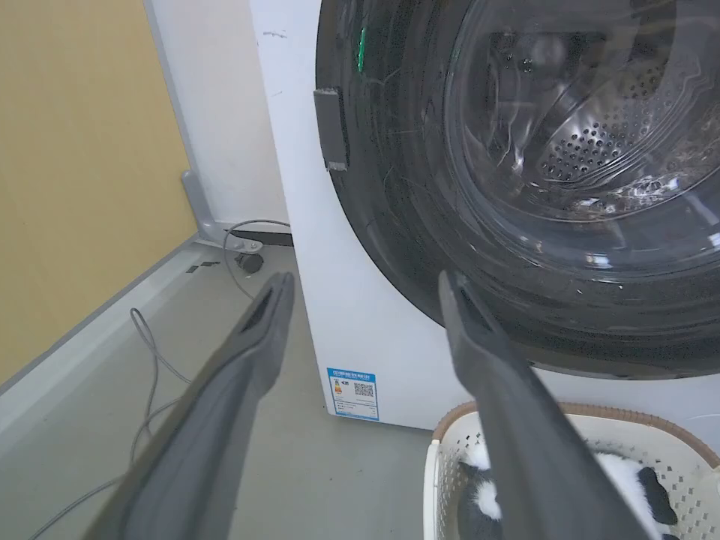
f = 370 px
Camera distance of the yellow wall at (9, 187)? Answer in a sentence. I'd say 23.9 inches.
Estimate the true distance between the yellow wall at (9, 187) and the surface at (145, 393). Answer in a sentence. The distance is about 16.7 inches.
For the surface at (670, 73) and the surface at (357, 367), which is farther from the camera? Tell me briefly. Looks like the surface at (357, 367).
Under 20 inches from the camera, the surface at (248, 269)? No.
Where along the depth axis is the surface at (31, 282), counting from the camera? Tell me briefly. Roughly 26.2 inches from the viewpoint.
